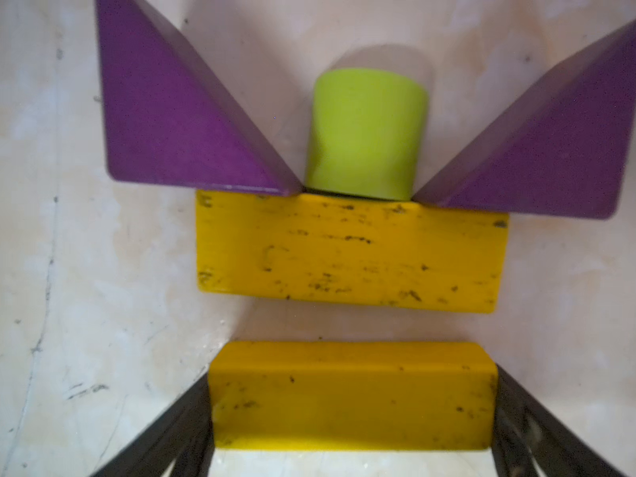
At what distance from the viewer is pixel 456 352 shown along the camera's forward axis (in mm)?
86

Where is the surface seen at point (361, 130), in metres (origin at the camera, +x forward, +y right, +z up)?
(0.069, 0.012, 0.027)

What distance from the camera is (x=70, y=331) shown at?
107 mm

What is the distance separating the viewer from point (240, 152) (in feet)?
0.21

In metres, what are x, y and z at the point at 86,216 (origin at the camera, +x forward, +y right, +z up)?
(0.100, -0.080, 0.007)

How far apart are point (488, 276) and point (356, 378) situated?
49 mm

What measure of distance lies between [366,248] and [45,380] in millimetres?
130

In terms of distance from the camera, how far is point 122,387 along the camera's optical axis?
10.9 cm

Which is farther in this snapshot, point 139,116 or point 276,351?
point 276,351

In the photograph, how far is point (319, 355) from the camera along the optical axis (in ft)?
0.29

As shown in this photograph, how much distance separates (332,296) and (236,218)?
0.04m

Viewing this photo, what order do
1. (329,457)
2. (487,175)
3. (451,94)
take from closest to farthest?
(487,175) → (451,94) → (329,457)

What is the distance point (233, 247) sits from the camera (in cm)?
8.2

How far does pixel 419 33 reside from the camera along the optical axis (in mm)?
83

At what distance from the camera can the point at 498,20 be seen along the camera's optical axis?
80 millimetres

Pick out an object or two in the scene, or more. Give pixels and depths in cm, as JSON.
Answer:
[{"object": "yellow block", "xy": [350, 396], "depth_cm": 8.1}, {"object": "lime cylinder", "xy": [365, 131], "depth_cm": 6.9}]

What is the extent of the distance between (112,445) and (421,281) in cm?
13.3

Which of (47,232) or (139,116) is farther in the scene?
(47,232)
